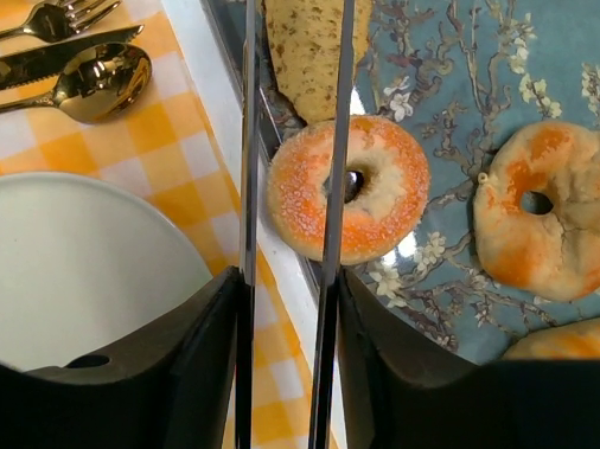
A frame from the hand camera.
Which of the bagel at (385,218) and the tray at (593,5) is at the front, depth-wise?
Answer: the bagel
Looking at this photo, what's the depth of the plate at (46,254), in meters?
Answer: approximately 0.280 m
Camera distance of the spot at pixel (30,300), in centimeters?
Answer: approximately 28.1 cm
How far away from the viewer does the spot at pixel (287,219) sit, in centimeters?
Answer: approximately 25.1 cm
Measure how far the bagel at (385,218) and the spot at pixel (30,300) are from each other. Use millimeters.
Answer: approximately 218 mm
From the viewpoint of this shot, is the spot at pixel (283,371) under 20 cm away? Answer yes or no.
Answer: no
